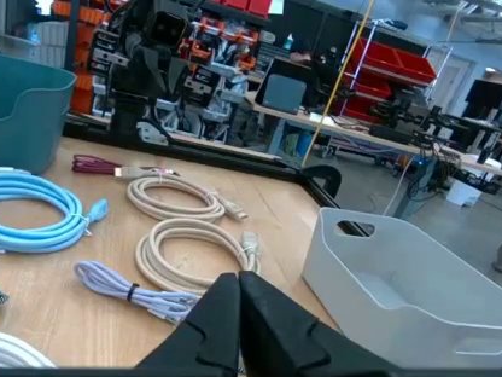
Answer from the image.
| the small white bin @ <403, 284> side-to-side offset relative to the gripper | Right by 24 centimetres |
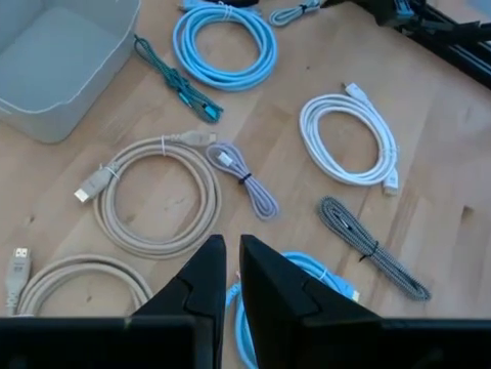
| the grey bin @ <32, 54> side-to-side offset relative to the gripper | Left by 22 centimetres |
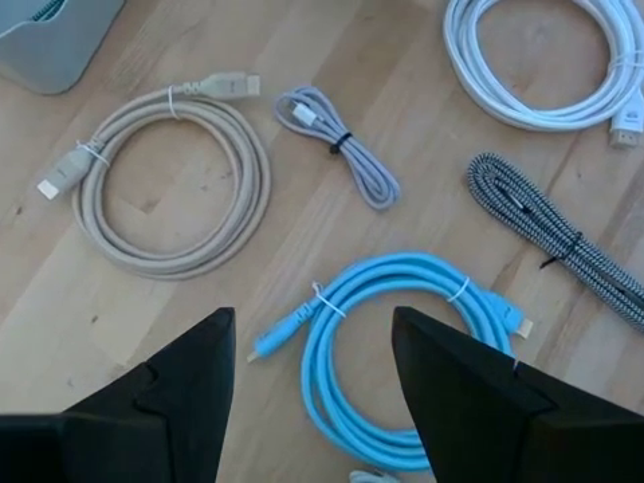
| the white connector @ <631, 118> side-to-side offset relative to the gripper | Right by 25 centimetres |
